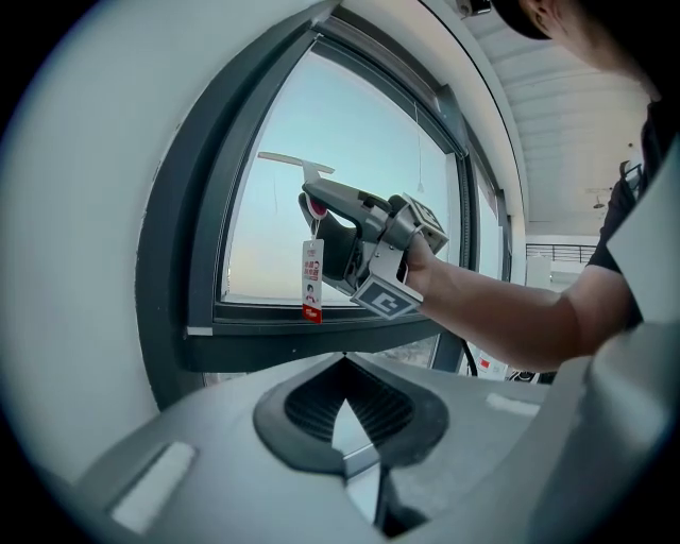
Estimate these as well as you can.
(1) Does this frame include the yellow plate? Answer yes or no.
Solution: no
(2) Give a pixel on the paper tag, and its distance along the optical axis in cm.
Solution: (311, 281), 18.3 cm
